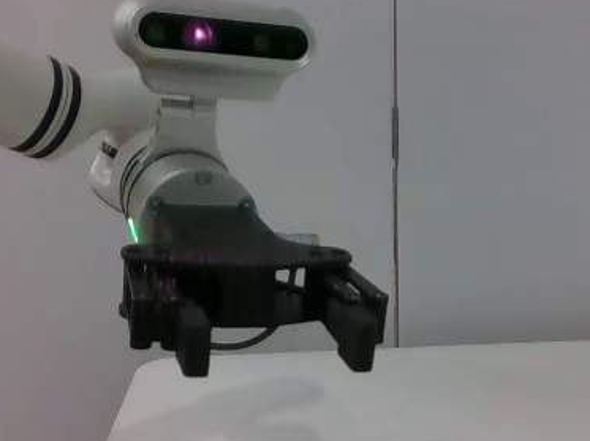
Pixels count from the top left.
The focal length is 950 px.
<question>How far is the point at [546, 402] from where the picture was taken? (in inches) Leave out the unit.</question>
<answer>27.3</answer>
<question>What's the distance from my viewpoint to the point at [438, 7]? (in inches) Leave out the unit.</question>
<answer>29.7</answer>
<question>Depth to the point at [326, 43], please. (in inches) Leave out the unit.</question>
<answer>30.1</answer>
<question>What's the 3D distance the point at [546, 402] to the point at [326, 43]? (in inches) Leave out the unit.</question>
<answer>12.8</answer>
